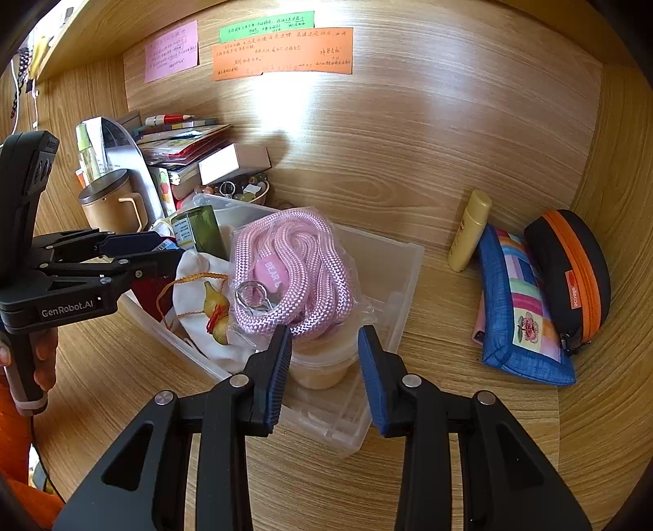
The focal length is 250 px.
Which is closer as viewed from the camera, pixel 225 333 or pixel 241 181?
pixel 225 333

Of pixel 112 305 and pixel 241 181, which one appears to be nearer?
pixel 112 305

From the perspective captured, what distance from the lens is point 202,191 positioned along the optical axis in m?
0.312

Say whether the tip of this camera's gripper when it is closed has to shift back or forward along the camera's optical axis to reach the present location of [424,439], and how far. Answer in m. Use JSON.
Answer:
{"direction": "back", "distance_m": 0.078}

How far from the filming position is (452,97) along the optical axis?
0.669ft

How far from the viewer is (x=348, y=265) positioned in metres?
0.161

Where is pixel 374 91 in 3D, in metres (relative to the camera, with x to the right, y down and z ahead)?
(0.059, -0.208, 0.233)

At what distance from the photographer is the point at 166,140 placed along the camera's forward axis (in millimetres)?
267

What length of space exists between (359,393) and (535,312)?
0.568 feet

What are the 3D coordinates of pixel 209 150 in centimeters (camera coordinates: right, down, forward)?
(-16.2, -17.1, 30.5)

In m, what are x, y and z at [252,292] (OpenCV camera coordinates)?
(-0.040, 0.012, 0.139)

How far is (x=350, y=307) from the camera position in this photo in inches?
5.50

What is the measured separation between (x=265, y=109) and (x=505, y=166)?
1.051ft

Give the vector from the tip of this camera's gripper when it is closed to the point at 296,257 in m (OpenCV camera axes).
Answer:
(-0.018, -0.045, 0.033)

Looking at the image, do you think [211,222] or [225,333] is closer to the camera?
[225,333]

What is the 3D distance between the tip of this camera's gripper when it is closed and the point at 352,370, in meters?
0.086

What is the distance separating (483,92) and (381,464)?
0.367 m

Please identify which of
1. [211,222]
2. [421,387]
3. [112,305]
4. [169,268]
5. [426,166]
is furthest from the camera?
[426,166]

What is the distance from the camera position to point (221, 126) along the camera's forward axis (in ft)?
0.991

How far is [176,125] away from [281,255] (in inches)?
12.00

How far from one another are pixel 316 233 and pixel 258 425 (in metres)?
0.145

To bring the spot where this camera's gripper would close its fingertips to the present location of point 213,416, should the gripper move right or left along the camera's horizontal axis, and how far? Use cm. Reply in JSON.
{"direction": "left", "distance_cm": 3.2}

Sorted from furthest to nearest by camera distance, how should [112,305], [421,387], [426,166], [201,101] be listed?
[201,101], [426,166], [112,305], [421,387]

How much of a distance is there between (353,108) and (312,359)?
275 millimetres

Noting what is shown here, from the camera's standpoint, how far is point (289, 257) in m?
0.163

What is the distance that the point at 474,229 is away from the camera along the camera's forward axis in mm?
244

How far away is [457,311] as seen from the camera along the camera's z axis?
0.812 ft
